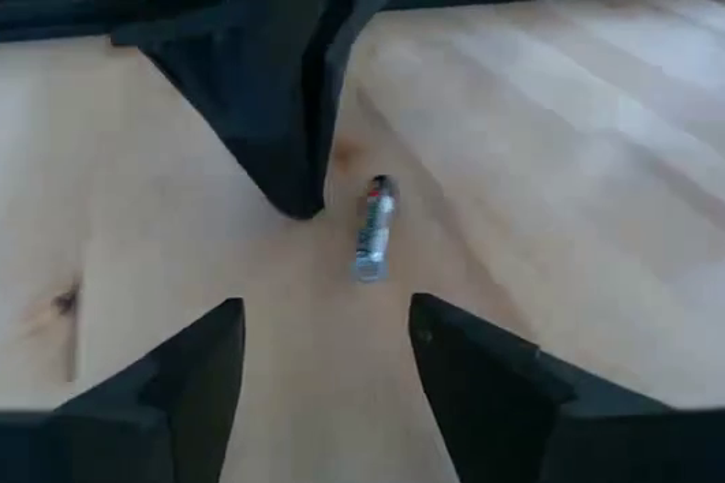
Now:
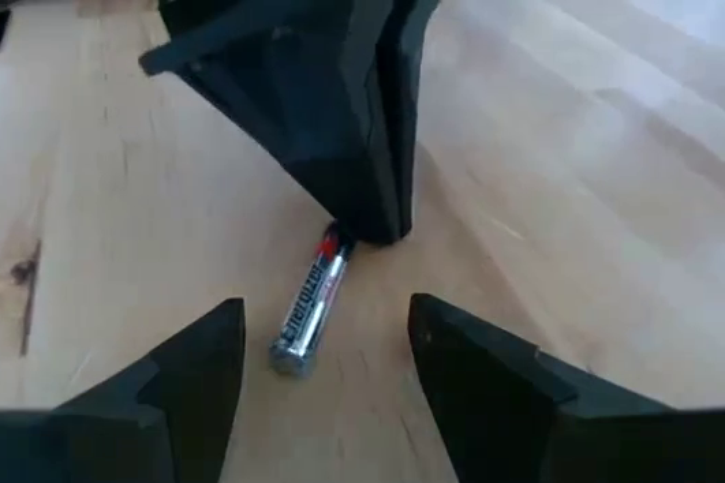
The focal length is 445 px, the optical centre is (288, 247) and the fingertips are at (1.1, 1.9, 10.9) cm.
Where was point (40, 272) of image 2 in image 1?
[83, 302]
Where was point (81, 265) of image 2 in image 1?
[121, 295]
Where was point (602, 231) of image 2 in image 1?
[598, 255]
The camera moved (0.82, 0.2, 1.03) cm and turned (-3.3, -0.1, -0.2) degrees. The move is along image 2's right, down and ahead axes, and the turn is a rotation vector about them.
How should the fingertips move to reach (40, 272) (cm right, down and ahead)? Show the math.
Match in image 1: (83, 302)
Lens distortion: small
With the camera's turn undone = (83, 302) rotated by (3.3, 0.1, 0.2) degrees = (85, 275)
Parallax in x = 85 - 40 = 45 px
Pixels from centre = 85 - 288 = -203 px
Depth = (focal length * move right - pixels from centre * move ahead) / parallax = (445 * 0.82 - (-203) * 1.03) / 45 = (364.9 - (-209.09)) / 45 = 573.99 / 45 = 12.8 cm
Right of the camera = (x - centre x) * depth / focal length = (40 - 288) * 12.8 / 445 = -7.1 cm
Down from the camera = (y - centre y) * depth / focal length = (272 - 247) * 12.8 / 445 = 0.7 cm
Offset = (right, down, depth) - fingertips = (-7.1, 0.7, 12.8) - (1.1, 1.9, 10.9) = (-8.2, -1.2, 1.9) cm
Would the fingertips close on that exact spot? no
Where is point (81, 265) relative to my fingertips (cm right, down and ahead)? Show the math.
Match in image 1: (121, 295)
Lens distortion: small
With the camera's turn undone = (121, 295) rotated by (3.3, 0.1, 0.2) degrees = (123, 269)
Parallax in x = 123 - 81 = 42 px
Pixels from centre = 123 - 288 = -165 px
Depth = (focal length * move right - pixels from centre * move ahead) / parallax = (445 * 0.82 - (-165) * 1.03) / 42 = (364.9 - (-169.95)) / 42 = 534.85 / 42 = 12.7 cm
Right of the camera = (x - centre x) * depth / focal length = (81 - 288) * 12.7 / 445 = -5.9 cm
Down from the camera = (y - centre y) * depth / focal length = (265 - 247) * 12.7 / 445 = 0.5 cm
Offset = (right, down, depth) - fingertips = (-5.9, 0.5, 12.7) - (1.1, 1.9, 10.9) = (-7.0, -1.4, 1.8) cm
Would the fingertips close on that exact spot? no
